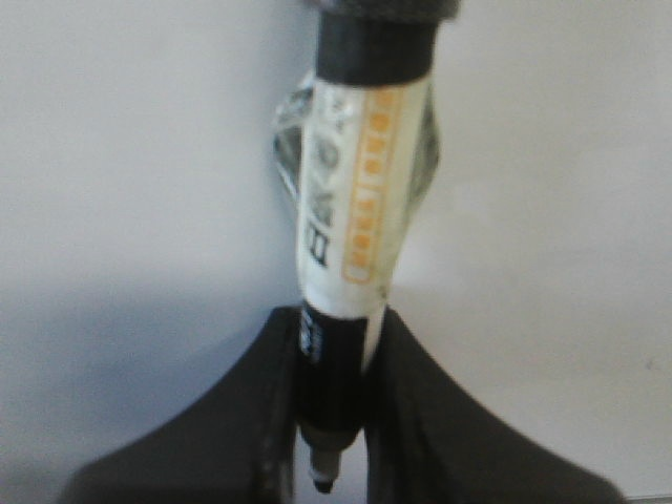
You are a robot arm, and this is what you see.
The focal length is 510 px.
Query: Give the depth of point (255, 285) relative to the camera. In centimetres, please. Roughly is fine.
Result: 12
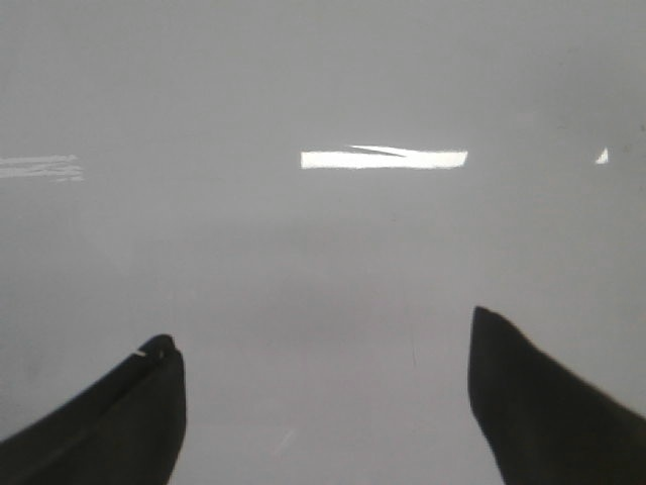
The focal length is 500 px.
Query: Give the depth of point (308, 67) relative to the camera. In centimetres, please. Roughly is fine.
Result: 39
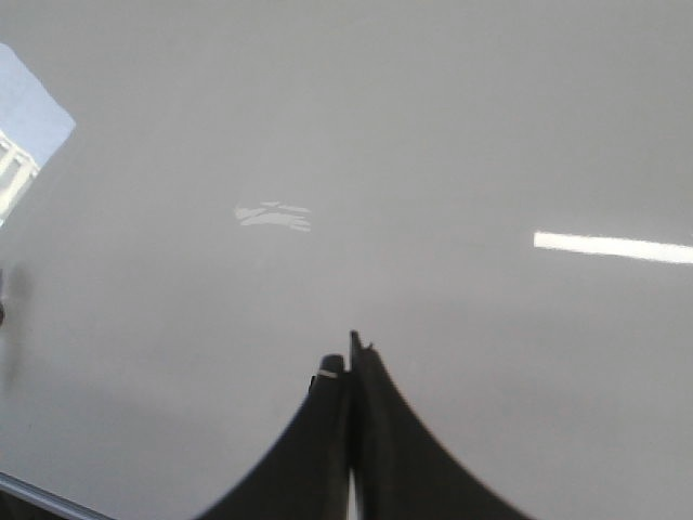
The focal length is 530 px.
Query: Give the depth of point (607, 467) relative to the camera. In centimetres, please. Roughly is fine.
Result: 35
